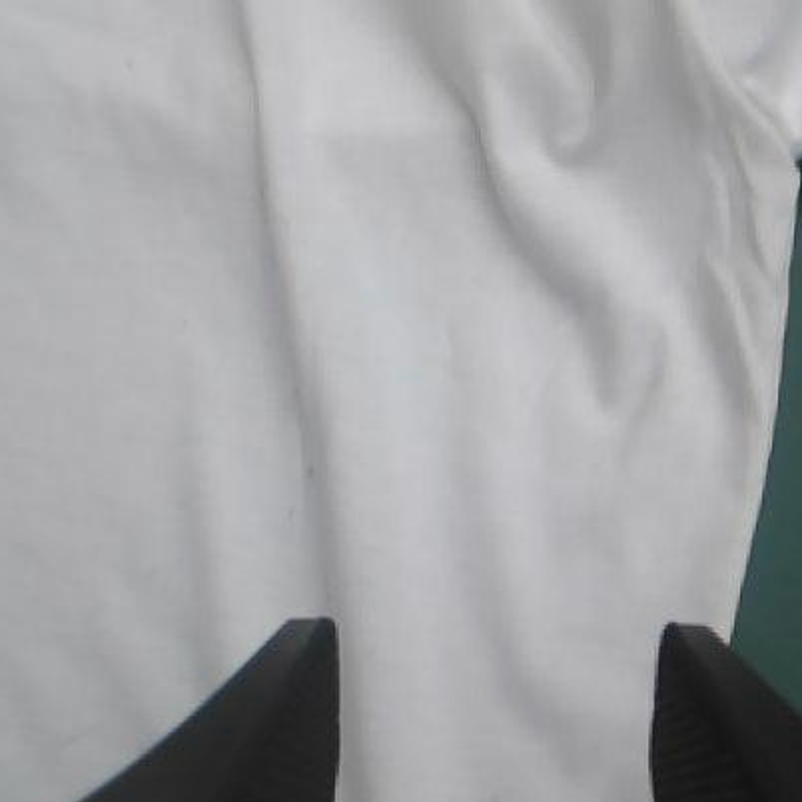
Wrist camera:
gap between jaw tips and the T-shirt near [364, 314]? Round it. Answer: About 21 centimeters.
